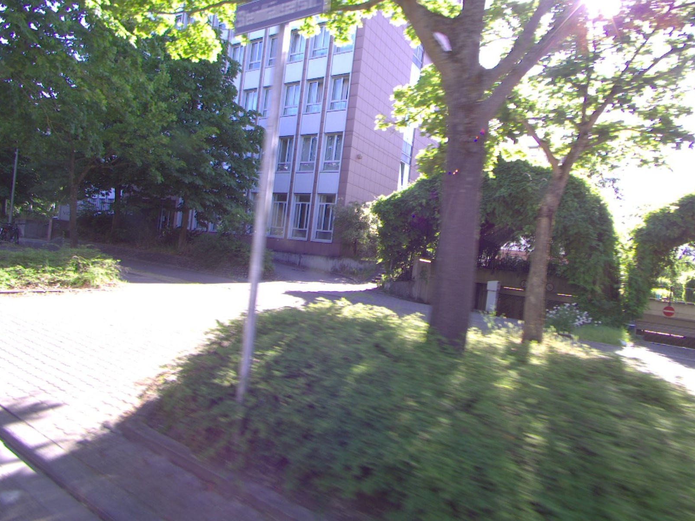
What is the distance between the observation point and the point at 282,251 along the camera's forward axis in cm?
2707

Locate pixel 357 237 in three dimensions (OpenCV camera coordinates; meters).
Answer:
(0.53, -1.19, 22.91)

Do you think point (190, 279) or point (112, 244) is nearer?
point (190, 279)

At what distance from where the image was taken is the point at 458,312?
3.84 metres

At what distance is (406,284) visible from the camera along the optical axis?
1972cm

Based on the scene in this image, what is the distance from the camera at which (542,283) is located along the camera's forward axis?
758 cm

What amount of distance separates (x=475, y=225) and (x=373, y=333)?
1383 millimetres

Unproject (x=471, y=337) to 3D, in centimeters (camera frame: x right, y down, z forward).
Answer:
(140, 84, 473)

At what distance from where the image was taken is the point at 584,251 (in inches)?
560

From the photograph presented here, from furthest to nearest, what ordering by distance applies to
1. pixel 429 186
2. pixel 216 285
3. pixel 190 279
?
pixel 429 186
pixel 190 279
pixel 216 285

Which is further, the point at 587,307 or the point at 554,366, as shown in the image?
the point at 587,307

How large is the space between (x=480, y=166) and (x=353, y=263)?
64.0ft

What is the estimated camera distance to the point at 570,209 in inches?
559

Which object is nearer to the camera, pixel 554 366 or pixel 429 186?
pixel 554 366

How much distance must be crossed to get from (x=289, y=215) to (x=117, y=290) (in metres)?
17.4

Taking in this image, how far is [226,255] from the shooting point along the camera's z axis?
58.7 feet

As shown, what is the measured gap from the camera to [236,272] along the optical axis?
17.2m

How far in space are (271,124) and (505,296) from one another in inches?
1121

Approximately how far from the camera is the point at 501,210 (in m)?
15.6

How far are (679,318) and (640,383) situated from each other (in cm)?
2650

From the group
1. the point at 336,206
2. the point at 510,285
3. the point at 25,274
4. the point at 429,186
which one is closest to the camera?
the point at 25,274

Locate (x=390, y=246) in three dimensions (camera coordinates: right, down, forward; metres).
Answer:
(1.92, -0.61, 19.09)

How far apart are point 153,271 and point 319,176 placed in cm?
1212
